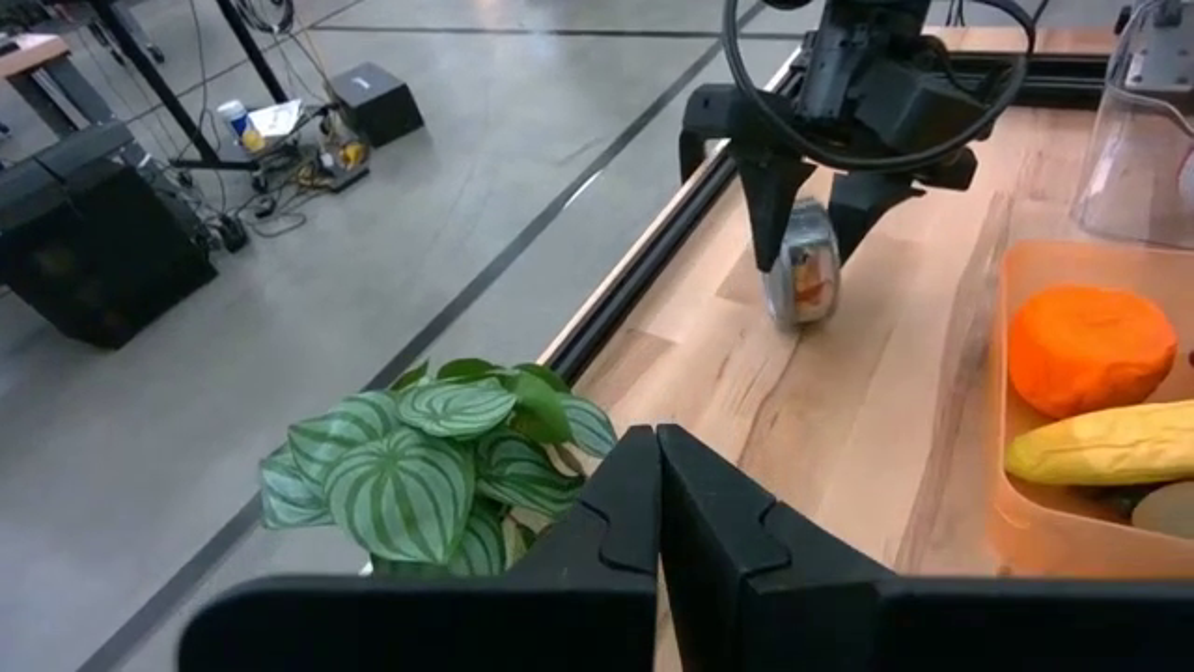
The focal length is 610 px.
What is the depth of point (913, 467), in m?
0.343
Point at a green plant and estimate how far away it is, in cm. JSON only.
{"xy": [433, 465], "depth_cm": 24.3}
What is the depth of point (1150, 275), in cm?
33.9
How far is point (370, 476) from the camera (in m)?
0.235
